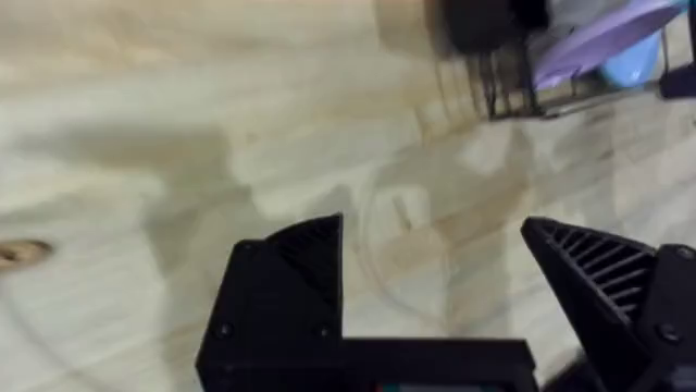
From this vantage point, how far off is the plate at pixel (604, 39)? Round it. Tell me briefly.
The depth is 0.48 metres.
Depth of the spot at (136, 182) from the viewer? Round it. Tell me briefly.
The depth is 0.34 metres.
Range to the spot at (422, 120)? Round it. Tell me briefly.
I'd estimate 0.48 metres.
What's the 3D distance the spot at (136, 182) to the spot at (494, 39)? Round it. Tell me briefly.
Approximately 0.37 metres.
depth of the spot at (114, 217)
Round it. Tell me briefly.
The depth is 0.33 metres.
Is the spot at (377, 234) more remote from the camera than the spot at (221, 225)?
Yep.
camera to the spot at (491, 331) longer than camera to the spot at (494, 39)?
Yep.
